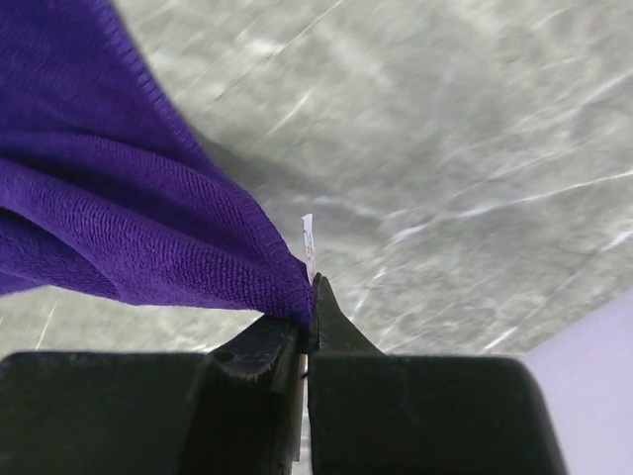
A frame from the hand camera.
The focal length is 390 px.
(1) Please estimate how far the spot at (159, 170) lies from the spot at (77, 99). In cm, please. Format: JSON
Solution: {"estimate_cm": 4}
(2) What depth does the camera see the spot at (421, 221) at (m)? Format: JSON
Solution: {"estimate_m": 0.22}
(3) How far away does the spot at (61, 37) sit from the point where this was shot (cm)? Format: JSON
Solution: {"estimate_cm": 14}
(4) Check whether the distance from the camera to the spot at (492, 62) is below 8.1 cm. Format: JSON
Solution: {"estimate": false}
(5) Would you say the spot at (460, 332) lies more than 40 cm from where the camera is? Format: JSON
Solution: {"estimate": false}
